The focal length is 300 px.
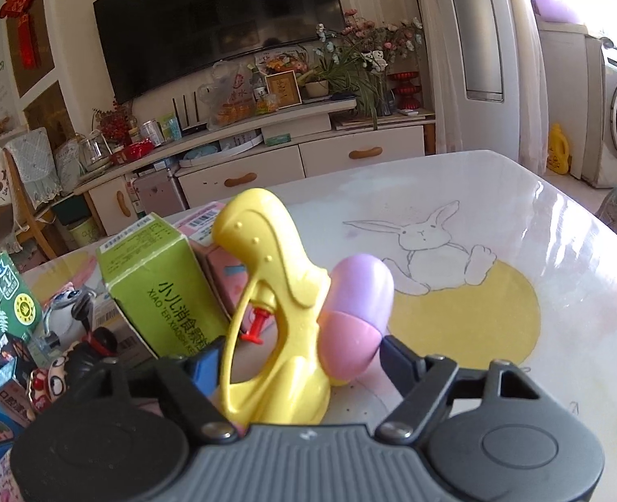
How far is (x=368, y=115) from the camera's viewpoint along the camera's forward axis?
123.6 centimetres

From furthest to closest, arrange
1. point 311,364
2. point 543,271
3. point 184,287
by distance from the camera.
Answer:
point 543,271 > point 184,287 > point 311,364

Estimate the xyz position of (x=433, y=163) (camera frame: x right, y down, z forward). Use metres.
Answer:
(0.176, -0.126, 0.391)

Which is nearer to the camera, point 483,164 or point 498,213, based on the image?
point 498,213

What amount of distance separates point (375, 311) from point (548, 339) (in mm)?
120

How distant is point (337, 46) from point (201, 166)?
2.832 ft

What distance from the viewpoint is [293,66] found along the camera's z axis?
4.188 feet

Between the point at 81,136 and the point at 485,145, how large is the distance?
2.15m

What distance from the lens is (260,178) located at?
1290 mm

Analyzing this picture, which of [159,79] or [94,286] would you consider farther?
[159,79]

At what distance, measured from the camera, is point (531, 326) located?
150mm

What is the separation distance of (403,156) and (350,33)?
666 mm

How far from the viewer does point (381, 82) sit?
48.09 inches

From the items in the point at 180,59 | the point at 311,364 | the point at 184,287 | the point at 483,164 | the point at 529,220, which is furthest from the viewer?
the point at 180,59

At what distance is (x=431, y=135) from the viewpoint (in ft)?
4.05

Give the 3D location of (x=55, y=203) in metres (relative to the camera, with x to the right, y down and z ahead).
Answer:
(-1.480, -0.308, 1.289)

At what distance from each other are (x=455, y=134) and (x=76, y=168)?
6.684 ft

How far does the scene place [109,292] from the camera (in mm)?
126

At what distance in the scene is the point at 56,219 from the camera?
1.42 m

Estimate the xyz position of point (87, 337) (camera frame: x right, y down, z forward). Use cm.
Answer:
(-14.5, 5.4, 15.3)

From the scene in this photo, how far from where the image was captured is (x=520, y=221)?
24.1 cm

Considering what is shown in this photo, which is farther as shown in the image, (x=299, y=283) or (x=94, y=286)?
(x=94, y=286)

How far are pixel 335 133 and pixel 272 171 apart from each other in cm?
31.8
